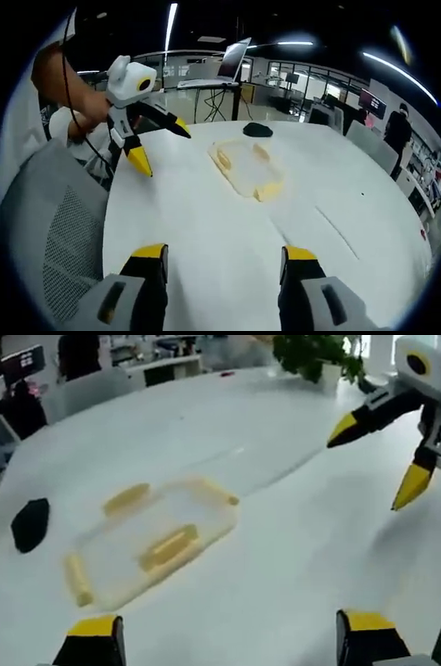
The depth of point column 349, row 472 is 31.3 cm.
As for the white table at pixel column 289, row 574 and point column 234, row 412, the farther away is point column 234, row 412.
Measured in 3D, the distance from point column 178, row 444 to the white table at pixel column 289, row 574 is 31.6 cm.
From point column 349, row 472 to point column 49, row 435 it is 95.1 cm.
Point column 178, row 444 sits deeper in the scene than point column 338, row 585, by 24.1 cm.
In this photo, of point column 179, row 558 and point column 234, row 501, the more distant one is point column 234, row 501.
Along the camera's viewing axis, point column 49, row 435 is 67.6 cm out.
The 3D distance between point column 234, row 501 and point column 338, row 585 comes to 14.8 cm.
